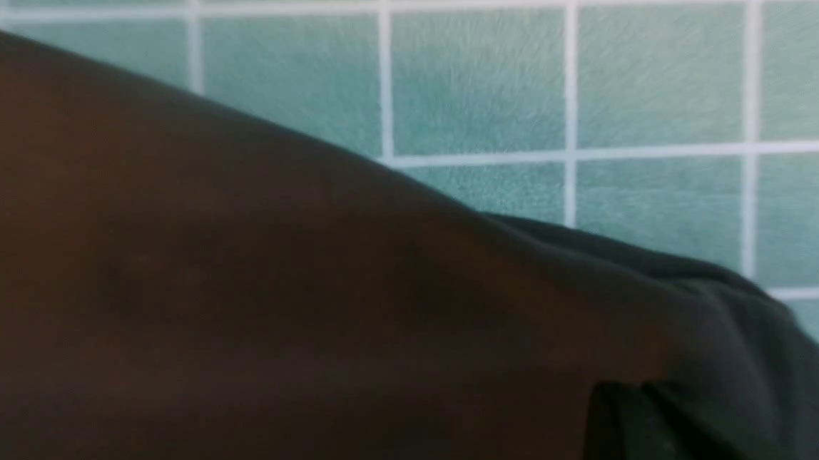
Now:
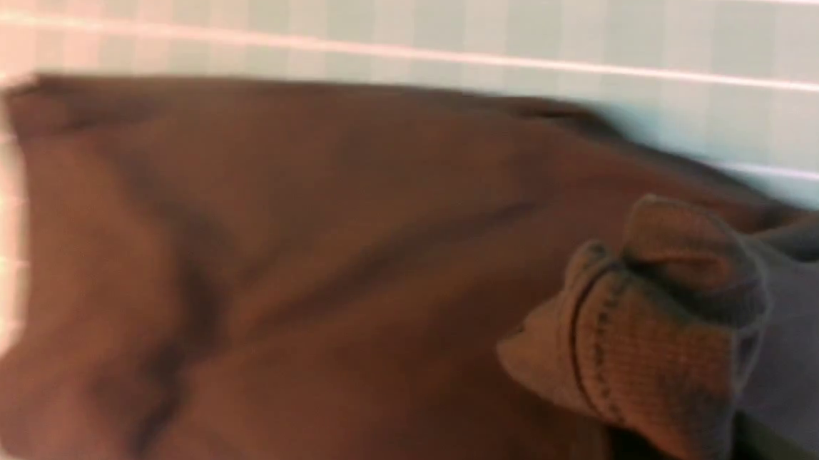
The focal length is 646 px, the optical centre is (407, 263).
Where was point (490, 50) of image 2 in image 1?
out of view
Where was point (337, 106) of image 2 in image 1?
out of view
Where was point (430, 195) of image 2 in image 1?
out of view
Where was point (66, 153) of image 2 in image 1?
out of view
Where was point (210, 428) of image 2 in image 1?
out of view
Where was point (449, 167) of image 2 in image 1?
out of view
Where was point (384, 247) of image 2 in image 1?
out of view
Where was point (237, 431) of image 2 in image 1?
out of view
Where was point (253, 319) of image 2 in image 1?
out of view
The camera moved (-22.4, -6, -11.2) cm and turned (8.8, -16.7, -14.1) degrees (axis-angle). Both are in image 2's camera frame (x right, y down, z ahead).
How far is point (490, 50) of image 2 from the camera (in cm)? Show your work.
Same point in image 1: out of view, so can't triangulate
Depth ≈ 34.2 cm
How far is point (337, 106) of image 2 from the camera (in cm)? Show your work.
Same point in image 1: out of view, so can't triangulate
Depth ≈ 36.0 cm
